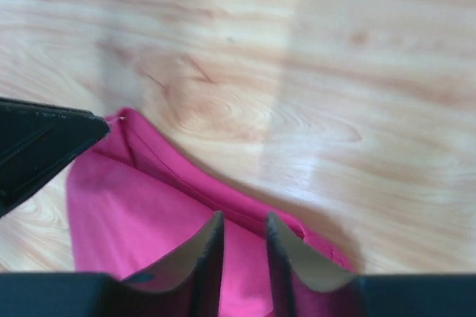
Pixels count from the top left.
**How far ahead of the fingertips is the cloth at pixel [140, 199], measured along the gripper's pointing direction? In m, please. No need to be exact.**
0.05 meters.

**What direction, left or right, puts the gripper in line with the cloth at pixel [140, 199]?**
Left.

